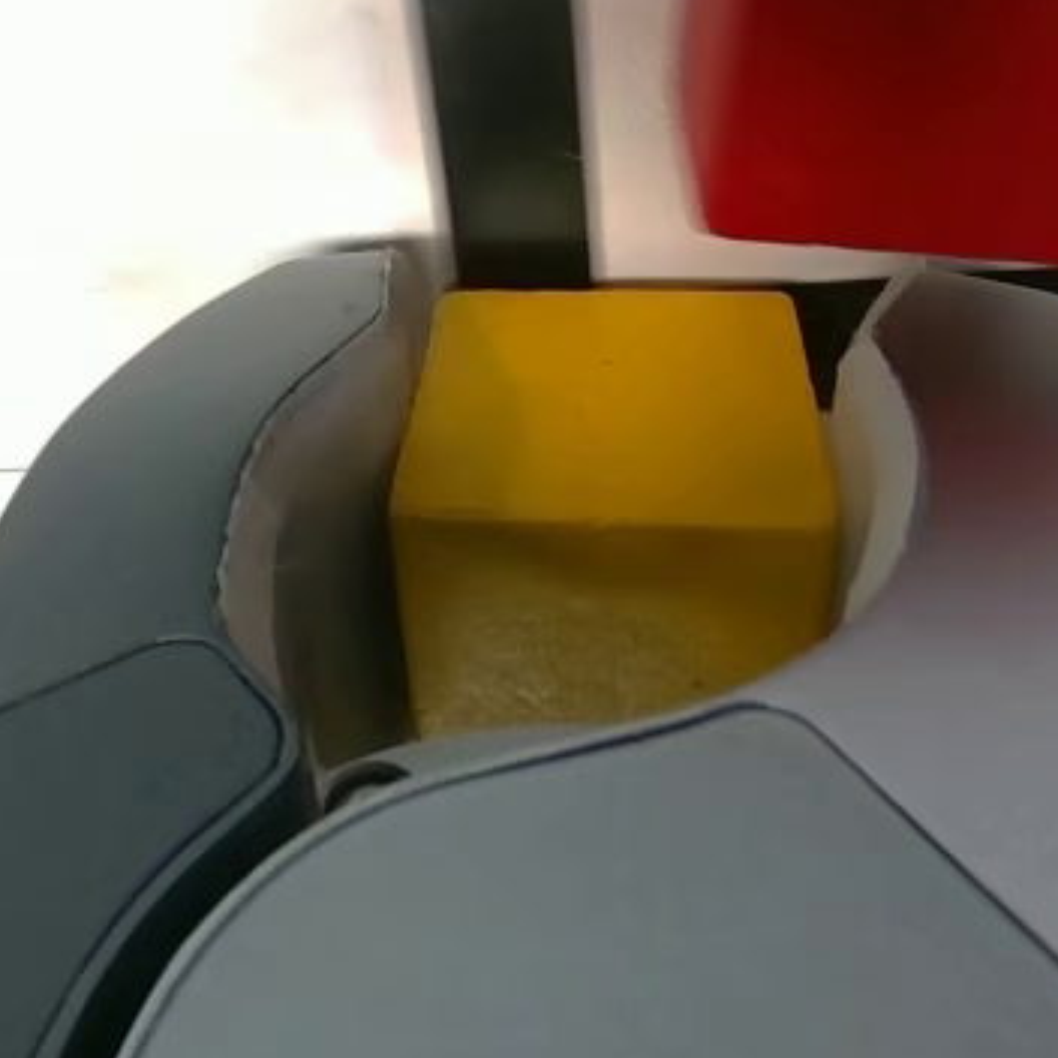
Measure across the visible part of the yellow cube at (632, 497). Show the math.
Real size ≈ 4.0 cm
Endpoints: (392, 518), (832, 480)
Apparent size = √((832 − 392)² + (518 − 480)²) = 442 px
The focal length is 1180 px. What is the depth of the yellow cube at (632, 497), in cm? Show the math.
Distance = focal length × real size ÷ apparent size = 1180 × 4.0 ÷ 442 = 10.7 cm
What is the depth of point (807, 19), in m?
0.08
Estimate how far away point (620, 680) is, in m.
0.12
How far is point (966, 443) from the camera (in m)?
0.08
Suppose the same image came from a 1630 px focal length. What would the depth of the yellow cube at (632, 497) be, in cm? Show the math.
Distance = focal length × real size ÷ apparent size = 1630 × 4.0 ÷ 442 = 14.8 cm
